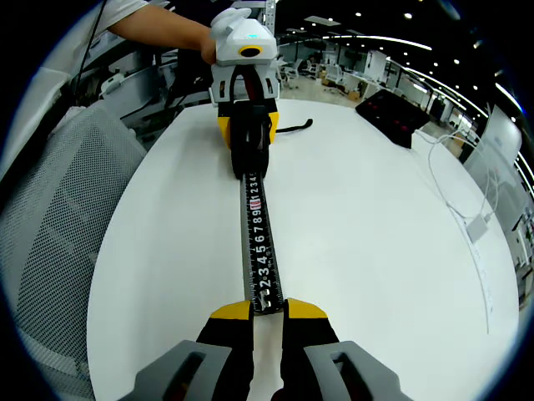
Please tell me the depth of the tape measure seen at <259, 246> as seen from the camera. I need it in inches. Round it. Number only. 6
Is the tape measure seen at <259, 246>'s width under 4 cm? Yes
